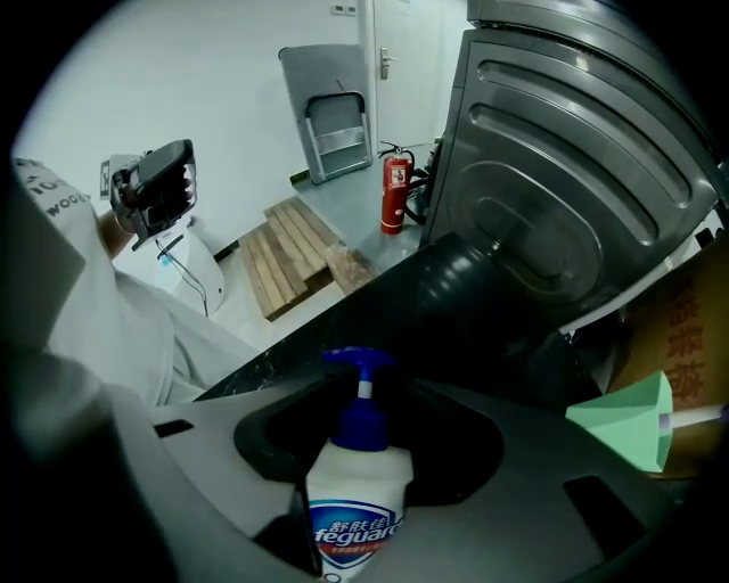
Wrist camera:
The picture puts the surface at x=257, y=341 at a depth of 107.4 cm.
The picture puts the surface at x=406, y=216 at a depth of 108.8 cm.
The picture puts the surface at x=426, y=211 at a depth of 98.2 cm.
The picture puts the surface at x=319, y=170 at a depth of 127.0 cm.
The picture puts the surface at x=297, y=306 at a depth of 117.6 cm.
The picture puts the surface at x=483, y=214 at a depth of 35.6 cm.
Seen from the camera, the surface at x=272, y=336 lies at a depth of 108.4 cm.
